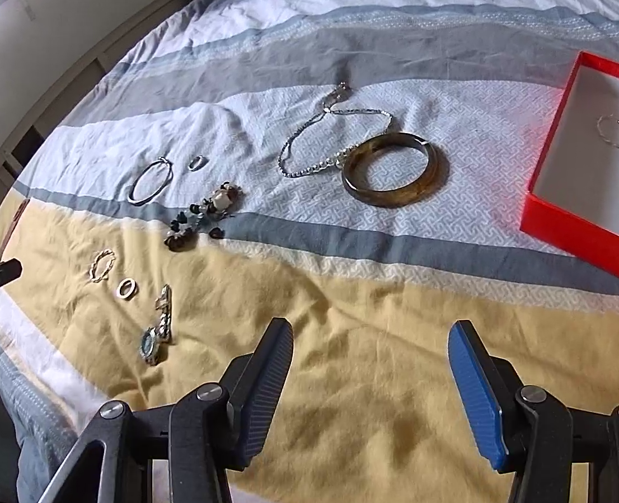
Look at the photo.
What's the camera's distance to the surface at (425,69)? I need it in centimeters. 30.8 cm
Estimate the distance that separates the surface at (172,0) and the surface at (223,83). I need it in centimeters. 169.7 cm
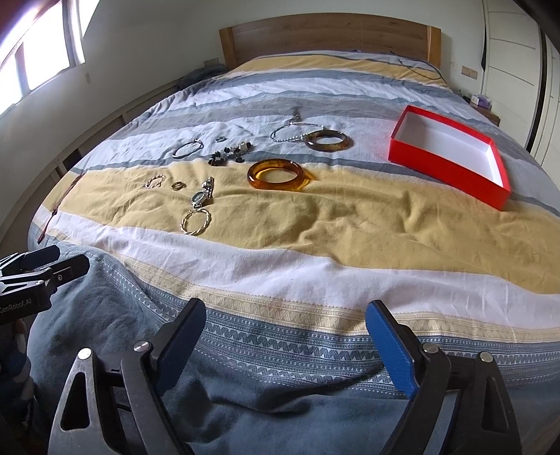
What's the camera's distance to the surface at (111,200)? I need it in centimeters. 34.2 cm
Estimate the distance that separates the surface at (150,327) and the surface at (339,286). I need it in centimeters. 16.8 cm
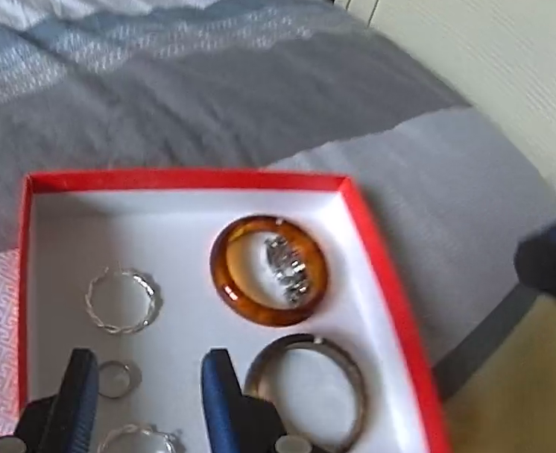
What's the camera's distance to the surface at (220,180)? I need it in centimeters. 27.0 cm
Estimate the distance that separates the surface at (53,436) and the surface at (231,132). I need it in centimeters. 28.9 cm
